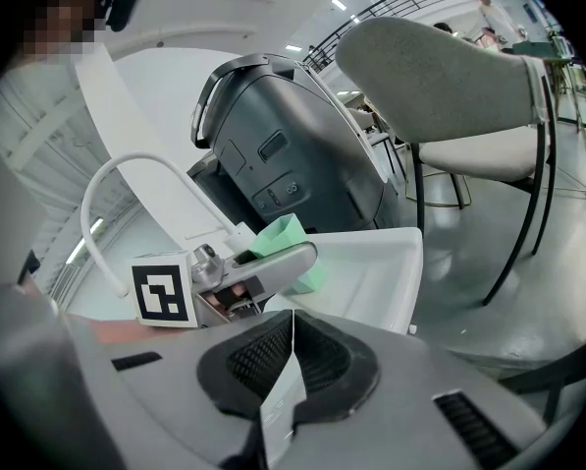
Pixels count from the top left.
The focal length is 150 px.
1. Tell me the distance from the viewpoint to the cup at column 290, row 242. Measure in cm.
14.8 cm
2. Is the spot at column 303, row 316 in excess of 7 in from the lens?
no
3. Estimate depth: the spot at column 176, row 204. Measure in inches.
21.0 in
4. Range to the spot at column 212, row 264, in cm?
15.4 cm
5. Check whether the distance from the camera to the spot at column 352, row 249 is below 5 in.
no
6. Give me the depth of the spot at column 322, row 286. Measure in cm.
18.2 cm
